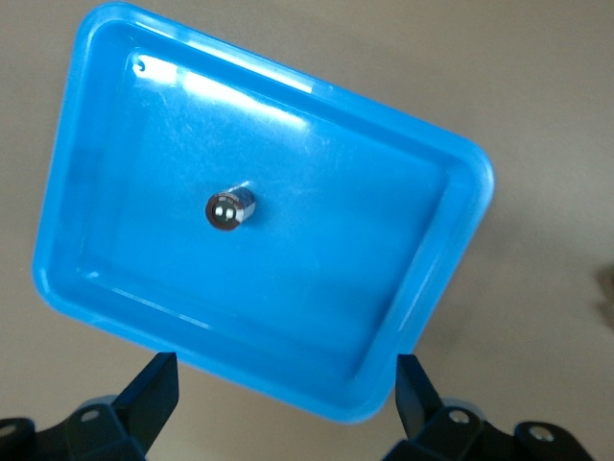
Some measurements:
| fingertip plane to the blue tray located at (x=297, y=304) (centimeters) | 17.8 |
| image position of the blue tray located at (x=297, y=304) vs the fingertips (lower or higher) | higher |
